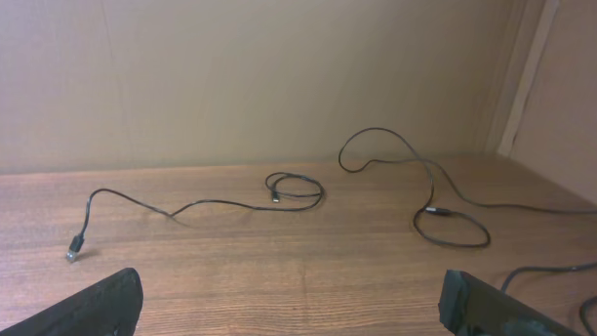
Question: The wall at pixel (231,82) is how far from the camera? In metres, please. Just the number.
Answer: 0.575

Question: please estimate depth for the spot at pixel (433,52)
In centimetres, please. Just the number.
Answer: 59.7

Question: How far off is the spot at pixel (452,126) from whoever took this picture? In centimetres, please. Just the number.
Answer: 66.8

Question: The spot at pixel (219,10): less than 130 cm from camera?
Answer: yes

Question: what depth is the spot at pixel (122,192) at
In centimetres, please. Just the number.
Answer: 52.6

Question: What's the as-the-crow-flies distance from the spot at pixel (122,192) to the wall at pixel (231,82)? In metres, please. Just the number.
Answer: 0.267

